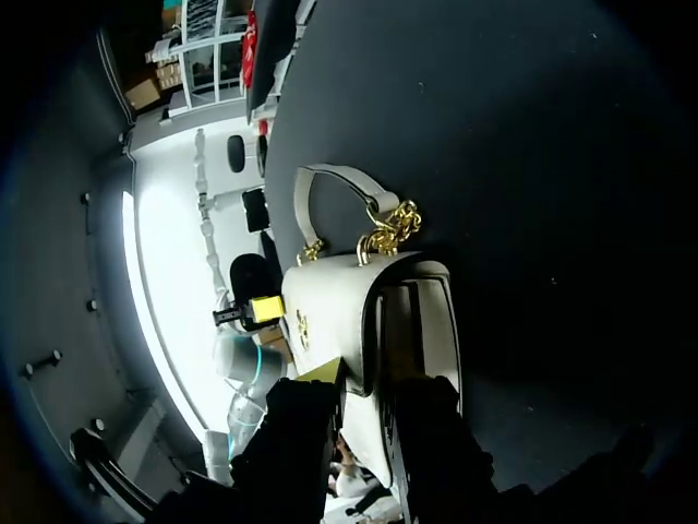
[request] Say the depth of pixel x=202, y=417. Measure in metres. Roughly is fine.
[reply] around 2.16 m
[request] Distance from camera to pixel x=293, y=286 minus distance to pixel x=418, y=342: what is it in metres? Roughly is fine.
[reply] around 0.10 m
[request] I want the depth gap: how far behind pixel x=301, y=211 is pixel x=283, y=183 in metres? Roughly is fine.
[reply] around 0.11 m
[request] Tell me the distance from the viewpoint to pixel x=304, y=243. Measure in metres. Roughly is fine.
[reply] around 0.33 m
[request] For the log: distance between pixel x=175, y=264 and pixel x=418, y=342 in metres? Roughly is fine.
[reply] around 3.13 m
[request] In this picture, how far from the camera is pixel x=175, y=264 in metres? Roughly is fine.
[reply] around 2.18 m
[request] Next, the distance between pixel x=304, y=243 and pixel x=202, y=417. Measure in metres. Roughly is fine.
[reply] around 3.51 m
